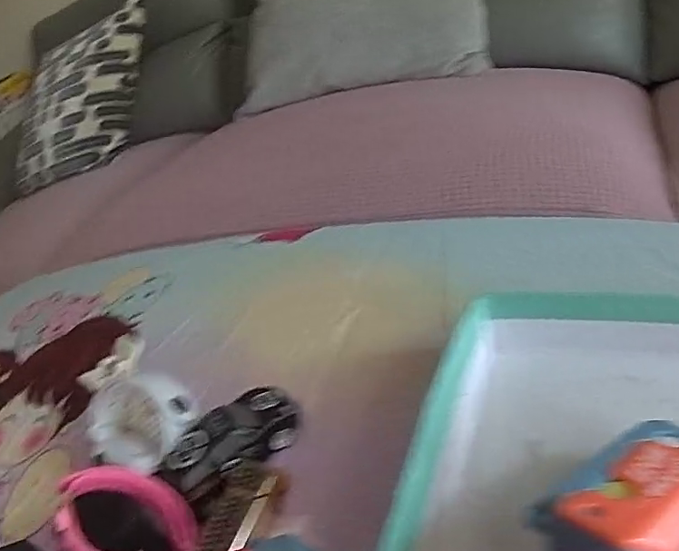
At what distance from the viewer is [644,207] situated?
0.40 metres

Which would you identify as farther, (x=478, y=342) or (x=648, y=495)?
(x=478, y=342)

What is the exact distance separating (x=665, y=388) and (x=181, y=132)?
1138 millimetres

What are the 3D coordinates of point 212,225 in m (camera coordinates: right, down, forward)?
(-0.125, -0.054, 0.545)

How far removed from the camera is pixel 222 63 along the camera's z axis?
44.04 inches

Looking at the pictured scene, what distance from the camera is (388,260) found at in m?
0.36

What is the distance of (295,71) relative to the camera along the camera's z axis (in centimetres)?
84.7

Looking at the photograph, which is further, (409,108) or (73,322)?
(409,108)

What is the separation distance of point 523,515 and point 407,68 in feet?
2.39

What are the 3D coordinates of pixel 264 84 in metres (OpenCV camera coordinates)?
(-0.131, -0.314, 0.872)

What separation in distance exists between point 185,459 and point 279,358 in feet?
0.29

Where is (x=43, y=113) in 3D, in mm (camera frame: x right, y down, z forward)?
(-680, -412, 1119)

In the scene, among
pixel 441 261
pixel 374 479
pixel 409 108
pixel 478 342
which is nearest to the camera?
pixel 374 479

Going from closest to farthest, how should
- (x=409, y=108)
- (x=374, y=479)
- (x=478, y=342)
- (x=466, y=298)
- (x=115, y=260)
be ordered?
(x=374, y=479), (x=478, y=342), (x=466, y=298), (x=115, y=260), (x=409, y=108)

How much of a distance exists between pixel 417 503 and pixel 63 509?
0.14m

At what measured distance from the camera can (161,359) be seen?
34.3 centimetres

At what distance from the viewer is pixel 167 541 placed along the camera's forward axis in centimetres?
21.1

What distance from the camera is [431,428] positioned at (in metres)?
0.19

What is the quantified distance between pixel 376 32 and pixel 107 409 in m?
0.71

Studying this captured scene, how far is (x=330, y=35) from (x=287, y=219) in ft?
1.51

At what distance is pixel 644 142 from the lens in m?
0.52

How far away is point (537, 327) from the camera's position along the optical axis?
0.23 m

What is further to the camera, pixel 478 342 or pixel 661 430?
pixel 478 342
